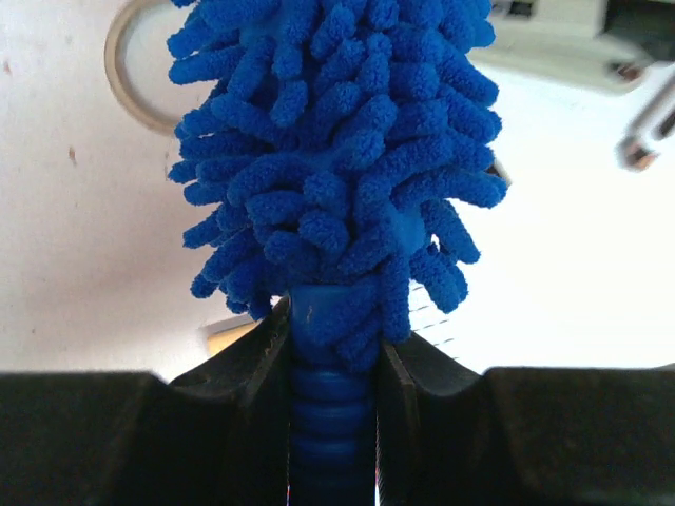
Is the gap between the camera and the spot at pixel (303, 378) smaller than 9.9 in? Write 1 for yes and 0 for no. 1
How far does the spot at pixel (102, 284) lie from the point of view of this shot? Roughly 10.2 in.
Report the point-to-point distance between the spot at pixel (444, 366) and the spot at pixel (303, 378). Roughly 1.5 in.
